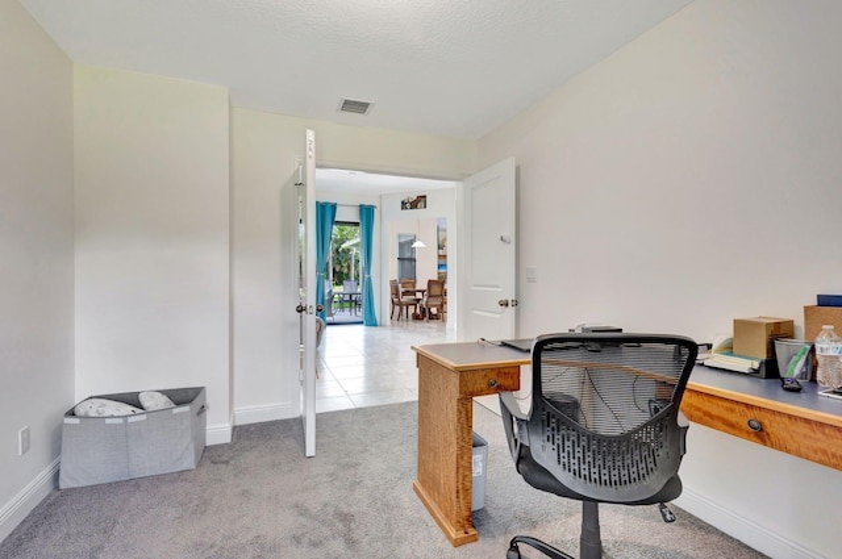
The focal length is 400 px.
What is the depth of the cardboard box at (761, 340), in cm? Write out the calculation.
Edges: (732, 336), (793, 336)
True size ≈ 23.2 cm
Apparent size = 793 - 732 = 61 px
Distance = focal length · true size / apparent size = 400 · 23.2 / 61 = 152.1 cm
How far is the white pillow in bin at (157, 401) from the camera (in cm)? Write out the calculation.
Edges: (140, 405), (173, 401)
True size ≈ 20.8 cm
Apparent size = √((173 - 140)² + (405 - 401)²) = 33 px
Distance = focal length · true size / apparent size = 400 · 20.8 / 33 = 252.1 cm
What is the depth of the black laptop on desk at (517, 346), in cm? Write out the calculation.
Edges: (500, 344), (533, 344)
True size ≈ 17.9 cm
Apparent size = 533 - 500 = 33 px
Distance = focal length · true size / apparent size = 400 · 17.9 / 33 = 217.0 cm
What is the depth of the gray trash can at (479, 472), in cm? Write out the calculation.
Edges: (478, 434), (476, 512)
True size ≈ 38.5 cm
Apparent size = √((478 - 476)² + (512 - 434)²) = 78 px
Distance = focal length · true size / apparent size = 400 · 38.5 / 78 = 197.4 cm
